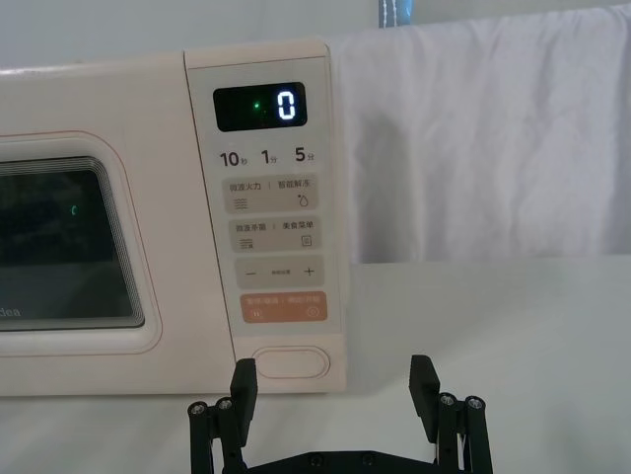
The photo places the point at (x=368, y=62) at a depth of 526 millimetres.
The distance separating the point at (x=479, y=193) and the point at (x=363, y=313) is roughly 293 millimetres.
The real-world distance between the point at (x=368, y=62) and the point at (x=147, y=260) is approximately 411 millimetres.
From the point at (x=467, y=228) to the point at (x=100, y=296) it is 509 millimetres.
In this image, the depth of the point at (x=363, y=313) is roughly 416 millimetres.
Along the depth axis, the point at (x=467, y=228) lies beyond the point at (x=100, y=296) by 318 millimetres.
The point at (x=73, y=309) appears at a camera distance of 286 millimetres.
